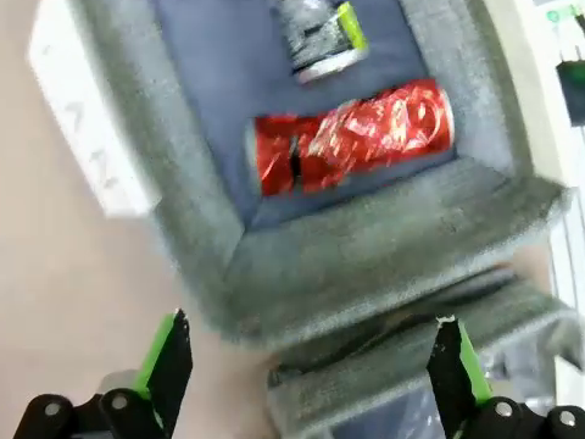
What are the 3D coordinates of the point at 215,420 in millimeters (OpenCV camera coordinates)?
(-65, 171, 346)

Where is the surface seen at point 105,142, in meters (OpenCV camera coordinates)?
(-0.091, -0.038, 0.200)

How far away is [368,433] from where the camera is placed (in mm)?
350

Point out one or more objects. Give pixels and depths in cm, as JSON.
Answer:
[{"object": "grey fabric basket", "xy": [401, 243], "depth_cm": 27.9}, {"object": "dented red metal can", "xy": [352, 137], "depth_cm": 25.7}]

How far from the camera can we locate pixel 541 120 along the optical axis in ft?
0.703

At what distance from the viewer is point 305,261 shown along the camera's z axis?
0.940 feet

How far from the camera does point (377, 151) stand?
26.0 centimetres

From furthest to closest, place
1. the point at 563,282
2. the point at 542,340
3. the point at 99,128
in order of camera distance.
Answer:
the point at 563,282 → the point at 542,340 → the point at 99,128

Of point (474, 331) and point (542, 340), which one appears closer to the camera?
point (474, 331)

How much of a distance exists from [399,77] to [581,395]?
269mm

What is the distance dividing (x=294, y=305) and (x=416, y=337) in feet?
0.288

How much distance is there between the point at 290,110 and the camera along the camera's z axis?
0.290 meters

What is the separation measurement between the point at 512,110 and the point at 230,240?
0.204 m

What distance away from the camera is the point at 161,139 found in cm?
27.0

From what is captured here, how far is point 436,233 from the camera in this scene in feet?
0.901

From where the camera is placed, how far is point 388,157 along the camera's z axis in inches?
10.33

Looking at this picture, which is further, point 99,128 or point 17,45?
point 17,45

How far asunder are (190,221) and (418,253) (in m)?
0.144
